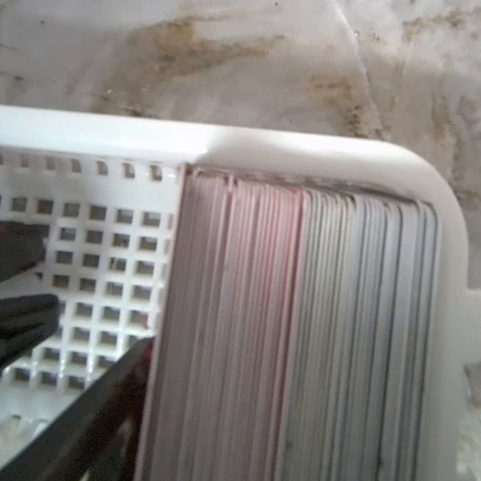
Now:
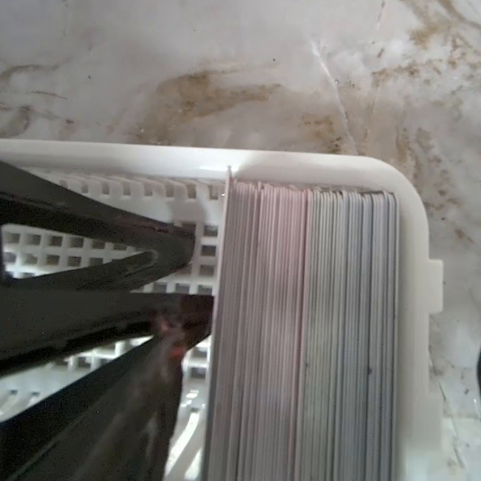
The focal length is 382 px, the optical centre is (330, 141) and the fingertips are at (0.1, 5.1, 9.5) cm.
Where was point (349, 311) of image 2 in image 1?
[355, 376]
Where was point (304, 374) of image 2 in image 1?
[284, 457]
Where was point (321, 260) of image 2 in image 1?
[318, 298]
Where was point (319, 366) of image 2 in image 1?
[307, 448]
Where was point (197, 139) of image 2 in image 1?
[177, 103]
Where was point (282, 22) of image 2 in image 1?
out of view
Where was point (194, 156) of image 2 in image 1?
[157, 126]
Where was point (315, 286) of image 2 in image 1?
[306, 335]
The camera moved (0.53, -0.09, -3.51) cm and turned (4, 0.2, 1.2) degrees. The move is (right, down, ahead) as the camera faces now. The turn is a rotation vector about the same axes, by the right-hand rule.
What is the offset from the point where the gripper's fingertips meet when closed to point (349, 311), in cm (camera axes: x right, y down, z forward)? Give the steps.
Same point in image 1: (355, 376)
Lens distortion: small
With the camera's turn undone = (355, 376) rotated by (-4, -0.2, -1.2) degrees = (360, 414)
Shift in y = 414 − 311 = 103 px
Pixels from centre = 414 − 141 = 273 px
Depth = (focal length × move down − pixels from centre × move ahead) / shift = (382 × (-0.09) − 273 × (-3.51)) / 103 = (-34.38 − (-958.23)) / 103 = 923.85 / 103 = 9.0 cm
Right of the camera ≈ 0.4 cm
Down from the camera ≈ 3.7 cm
Offset = (right, down, depth) − fingertips = (0.4, 3.7, 9.0) − (0.1, 5.1, 9.5) = (0.3, -1.4, -0.5) cm
Between the fingers? maybe
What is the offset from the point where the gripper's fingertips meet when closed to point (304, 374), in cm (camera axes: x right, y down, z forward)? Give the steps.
Same point in image 1: (284, 457)
Lens distortion: small
With the camera's turn undone = (284, 457) rotated by (-4, -0.2, -1.2) degrees = (287, 506)
Shift in y = 506 − 374 = 132 px
Pixels from centre = 506 − 141 = 365 px
Depth = (focal length × move down − pixels from centre × move ahead) / shift = (382 × (-0.09) − 365 × (-3.51)) / 132 = (-34.38 − (-1281.15)) / 132 = 1246.77 / 132 = 9.4 cm
Right of the camera ≈ -0.7 cm
Down from the camera ≈ 5.4 cm
Offset = (right, down, depth) − fingertips = (-0.7, 5.4, 9.4) − (0.1, 5.1, 9.5) = (-0.8, 0.3, -0.1) cm
Between the fingers? yes
